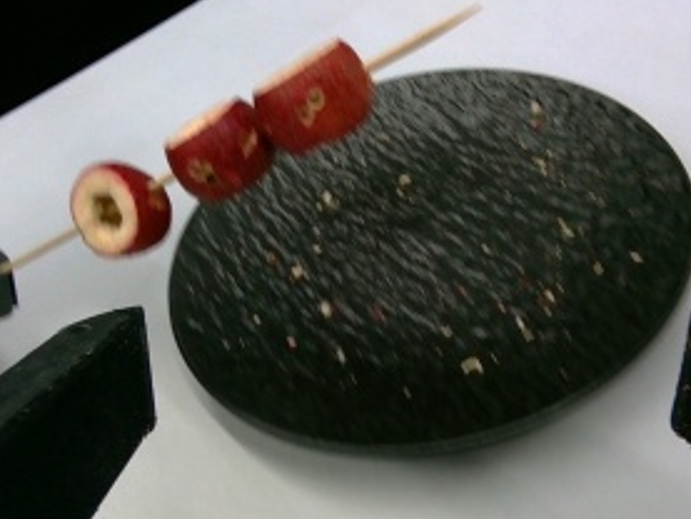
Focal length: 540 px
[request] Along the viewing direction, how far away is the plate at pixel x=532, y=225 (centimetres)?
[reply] 21.4
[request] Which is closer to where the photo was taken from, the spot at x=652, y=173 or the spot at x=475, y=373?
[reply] spot at x=475, y=373
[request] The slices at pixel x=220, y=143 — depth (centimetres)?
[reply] 14.9
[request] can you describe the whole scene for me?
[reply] a thin wooden skewer with three red-skinned, pale-fleshed pieces on it is held up above a white surface. behind it is a round, dark, textured plate scattered with small pale and reddish crumbs. dark gripper parts show at the edges of the view, and the top left corner is black.
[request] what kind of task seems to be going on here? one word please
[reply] skewering
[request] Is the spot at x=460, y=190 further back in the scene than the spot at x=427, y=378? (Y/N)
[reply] Y.
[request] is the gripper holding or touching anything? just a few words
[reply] seemingly a thin wooden stick
